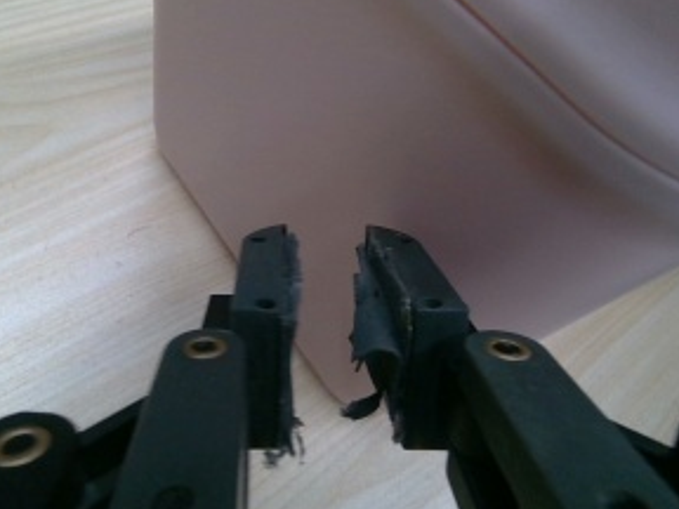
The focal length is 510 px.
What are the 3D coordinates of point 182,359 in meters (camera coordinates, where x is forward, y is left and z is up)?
(0.069, 0.022, -0.014)

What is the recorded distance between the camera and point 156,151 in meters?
0.201

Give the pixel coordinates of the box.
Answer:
(444, 140)

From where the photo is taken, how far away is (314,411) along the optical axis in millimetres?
168

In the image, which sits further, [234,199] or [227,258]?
[227,258]

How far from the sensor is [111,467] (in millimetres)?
64

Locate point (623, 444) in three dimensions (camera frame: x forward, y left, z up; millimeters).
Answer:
(59, -30, -20)

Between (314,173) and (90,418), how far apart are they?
101mm

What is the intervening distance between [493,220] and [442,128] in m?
0.021

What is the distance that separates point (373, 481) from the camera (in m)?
0.163

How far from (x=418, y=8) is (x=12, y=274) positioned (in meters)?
0.152

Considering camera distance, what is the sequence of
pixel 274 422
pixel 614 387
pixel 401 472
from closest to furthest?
1. pixel 274 422
2. pixel 401 472
3. pixel 614 387

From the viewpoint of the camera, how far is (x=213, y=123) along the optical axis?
0.484 ft

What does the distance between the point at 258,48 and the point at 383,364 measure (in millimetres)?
65

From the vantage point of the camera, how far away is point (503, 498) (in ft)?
0.224

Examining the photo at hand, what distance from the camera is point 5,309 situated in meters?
0.152

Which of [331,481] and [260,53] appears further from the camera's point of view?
[331,481]

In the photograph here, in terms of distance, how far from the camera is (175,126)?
0.171 meters
